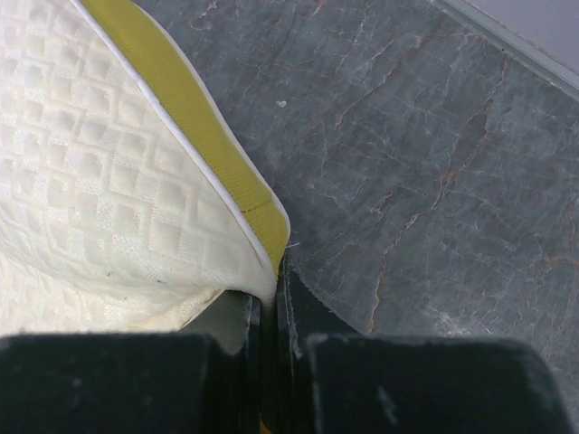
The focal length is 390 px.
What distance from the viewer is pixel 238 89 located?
374mm

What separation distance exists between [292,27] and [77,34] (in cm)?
25.7

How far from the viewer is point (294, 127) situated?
34.8cm

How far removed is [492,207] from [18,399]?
1.008 feet

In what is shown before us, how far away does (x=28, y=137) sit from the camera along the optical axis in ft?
0.526

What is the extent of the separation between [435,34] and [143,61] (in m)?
0.266

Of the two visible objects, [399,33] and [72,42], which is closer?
[72,42]

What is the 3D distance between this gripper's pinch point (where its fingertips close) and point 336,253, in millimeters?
169

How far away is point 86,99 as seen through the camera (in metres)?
0.154

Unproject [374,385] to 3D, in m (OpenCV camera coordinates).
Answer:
(0.007, 0.014, 0.032)

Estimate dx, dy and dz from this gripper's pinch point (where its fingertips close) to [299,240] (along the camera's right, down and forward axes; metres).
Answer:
(0.015, 0.002, 0.173)

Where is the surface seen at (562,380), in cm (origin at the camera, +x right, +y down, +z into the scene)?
(17.3, 10.4, 25.2)

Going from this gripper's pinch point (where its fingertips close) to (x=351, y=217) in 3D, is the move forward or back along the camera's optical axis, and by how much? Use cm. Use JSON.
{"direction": "forward", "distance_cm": 16.6}

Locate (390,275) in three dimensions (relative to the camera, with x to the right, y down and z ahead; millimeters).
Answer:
(75, 44, 297)

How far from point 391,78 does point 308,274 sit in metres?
0.178

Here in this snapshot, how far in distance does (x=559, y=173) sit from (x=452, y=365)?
0.305 meters

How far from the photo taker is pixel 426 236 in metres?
0.295

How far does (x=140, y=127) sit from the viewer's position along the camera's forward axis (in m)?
0.146

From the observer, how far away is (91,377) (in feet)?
0.103

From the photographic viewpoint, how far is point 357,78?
34.0 centimetres

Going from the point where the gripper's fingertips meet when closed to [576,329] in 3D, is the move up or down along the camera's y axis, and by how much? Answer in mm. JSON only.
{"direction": "down", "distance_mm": 55}

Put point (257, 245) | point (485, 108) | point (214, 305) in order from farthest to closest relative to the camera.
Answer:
point (485, 108)
point (257, 245)
point (214, 305)

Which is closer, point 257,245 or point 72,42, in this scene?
point 257,245

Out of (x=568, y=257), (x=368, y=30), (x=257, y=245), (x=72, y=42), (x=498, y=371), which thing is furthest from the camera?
(x=368, y=30)

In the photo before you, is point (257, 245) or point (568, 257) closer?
point (257, 245)

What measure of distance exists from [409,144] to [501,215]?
86 mm

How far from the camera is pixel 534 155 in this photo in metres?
0.286
